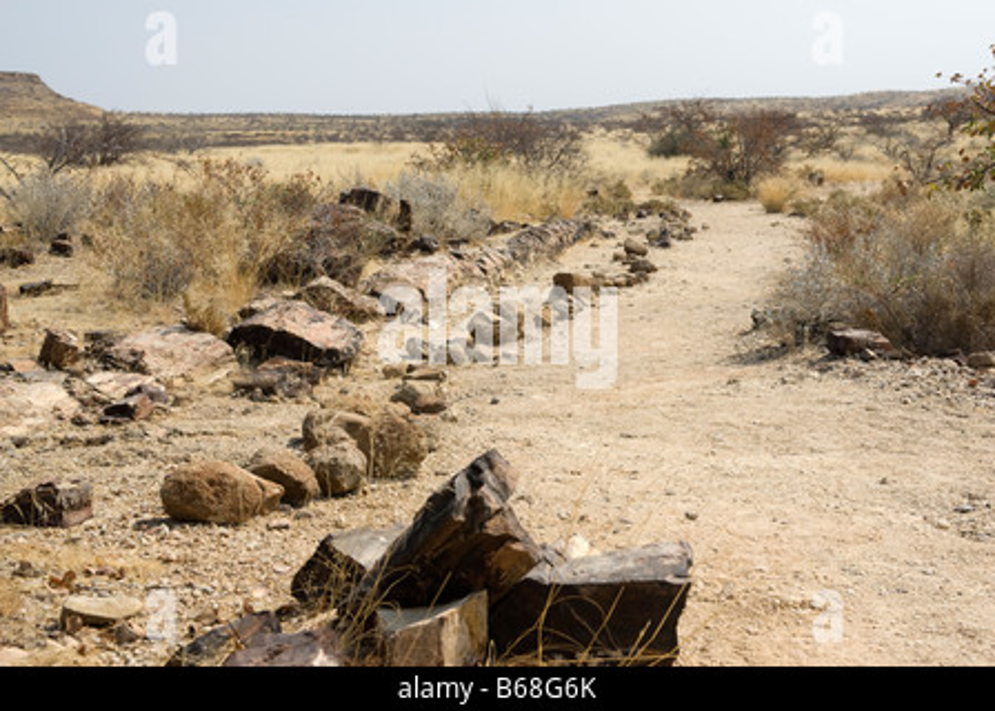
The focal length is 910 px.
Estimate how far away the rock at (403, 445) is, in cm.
458.2
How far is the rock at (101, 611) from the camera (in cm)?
292.0
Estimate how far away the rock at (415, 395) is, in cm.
568.4
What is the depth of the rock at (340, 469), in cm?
425.0
